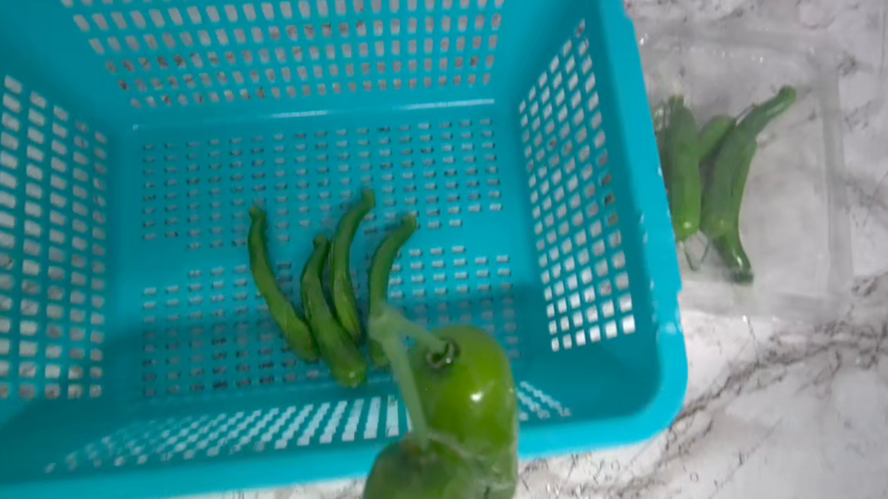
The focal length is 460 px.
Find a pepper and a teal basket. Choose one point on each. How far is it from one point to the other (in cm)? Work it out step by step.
Pepper: at (284, 312), depth ≈ 28.8 cm
Teal basket: at (152, 82), depth ≈ 29.5 cm
Offset across the image ≈ 16.5 cm
Depth offset = 29.5 − 28.8 = 0.7 cm
Total distance = √(offset across the image² + depth offset²) = √(16.5² + 0.7²) = 16.5 cm
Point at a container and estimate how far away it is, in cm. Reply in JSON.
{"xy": [723, 65], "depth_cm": 34.3}
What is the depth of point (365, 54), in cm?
29.5
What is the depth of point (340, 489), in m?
0.289
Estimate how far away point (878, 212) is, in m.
0.332
